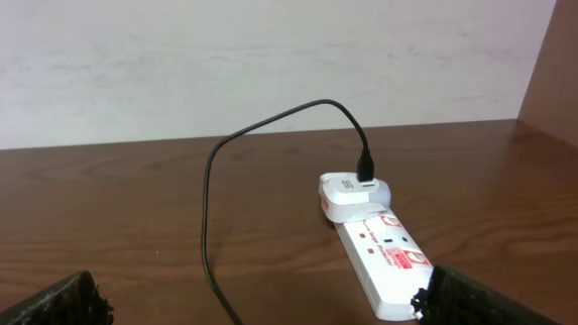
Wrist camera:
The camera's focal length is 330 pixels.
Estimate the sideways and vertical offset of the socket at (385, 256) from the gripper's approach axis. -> Right 12.1 centimeters; down 12.1 centimeters.
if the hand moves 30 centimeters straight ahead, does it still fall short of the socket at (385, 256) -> No.
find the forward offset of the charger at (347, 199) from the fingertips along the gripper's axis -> 23.2 centimeters.
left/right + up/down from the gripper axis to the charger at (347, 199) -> Right 9.5 centimeters; down 8.9 centimeters.
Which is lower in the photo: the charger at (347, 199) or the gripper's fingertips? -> The gripper's fingertips.
